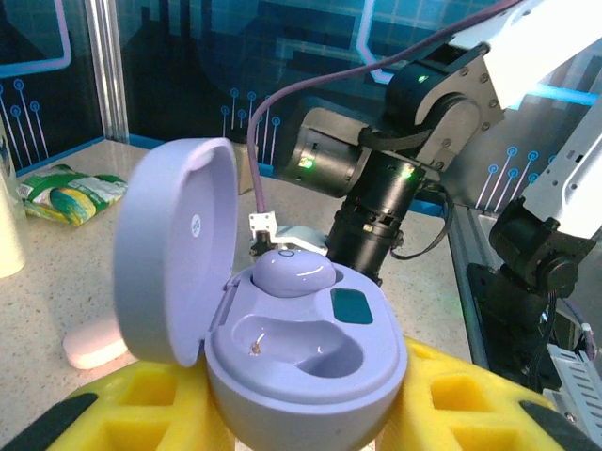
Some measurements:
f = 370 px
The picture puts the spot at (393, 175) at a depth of 0.298 m.
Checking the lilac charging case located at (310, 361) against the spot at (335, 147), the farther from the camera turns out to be the spot at (335, 147).
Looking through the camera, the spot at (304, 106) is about 0.281 m away.
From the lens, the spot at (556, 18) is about 0.251 m away.
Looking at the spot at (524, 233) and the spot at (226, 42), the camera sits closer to the spot at (524, 233).
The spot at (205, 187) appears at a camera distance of 0.087 m.
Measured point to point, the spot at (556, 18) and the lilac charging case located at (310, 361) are 0.303 m apart.
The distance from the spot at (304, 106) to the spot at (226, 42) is 0.496 m.
